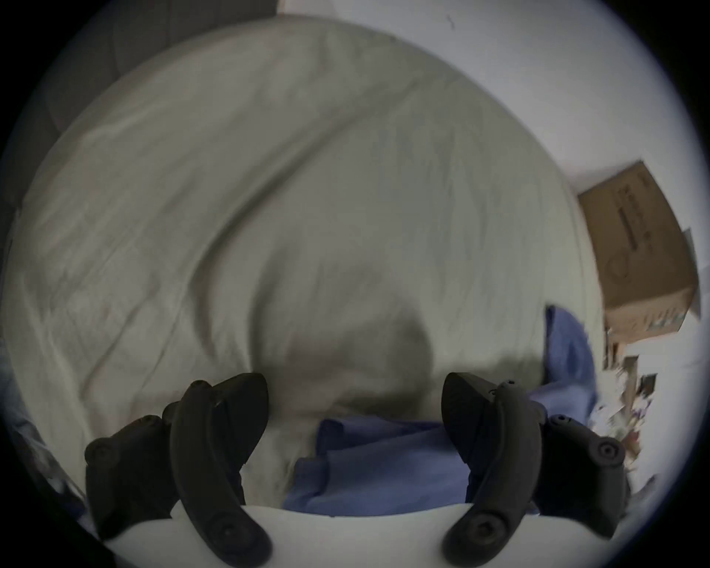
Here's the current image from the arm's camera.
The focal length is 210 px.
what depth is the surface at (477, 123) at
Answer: 221 mm
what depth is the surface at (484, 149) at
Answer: 198 mm
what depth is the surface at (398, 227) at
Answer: 123 mm
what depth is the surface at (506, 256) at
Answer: 156 mm
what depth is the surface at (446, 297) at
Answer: 123 mm
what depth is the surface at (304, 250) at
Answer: 102 mm
